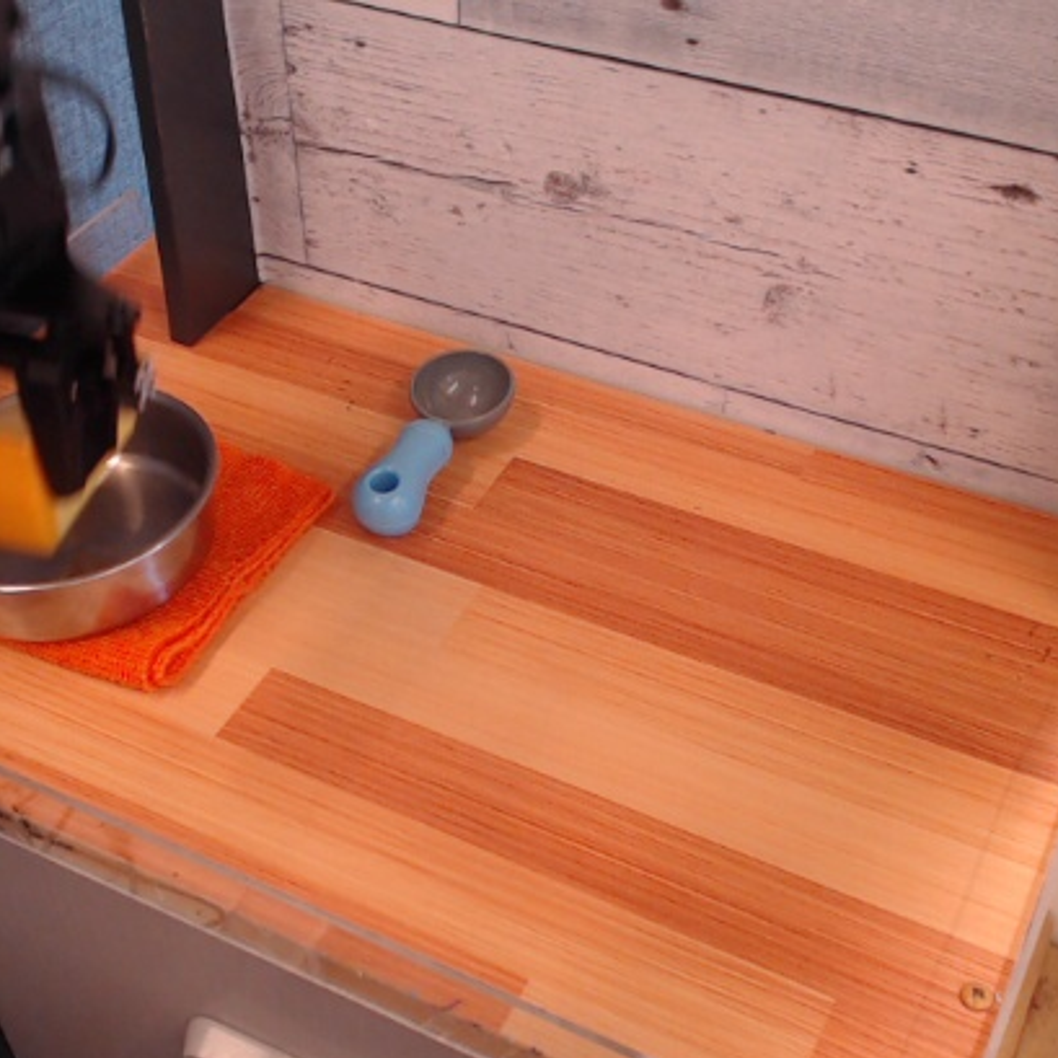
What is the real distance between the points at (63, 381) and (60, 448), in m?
0.025
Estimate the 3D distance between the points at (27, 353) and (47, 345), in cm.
0.9
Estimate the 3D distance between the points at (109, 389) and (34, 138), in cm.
6.7
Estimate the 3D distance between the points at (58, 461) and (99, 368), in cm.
3.3
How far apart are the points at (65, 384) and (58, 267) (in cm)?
3.2
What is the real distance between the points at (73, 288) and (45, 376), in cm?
2.4
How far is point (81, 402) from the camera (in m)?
0.426
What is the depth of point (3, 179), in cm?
40.3
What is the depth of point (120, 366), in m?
0.419
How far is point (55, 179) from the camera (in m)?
0.426
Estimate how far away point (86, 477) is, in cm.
45.7
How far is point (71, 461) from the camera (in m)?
0.437
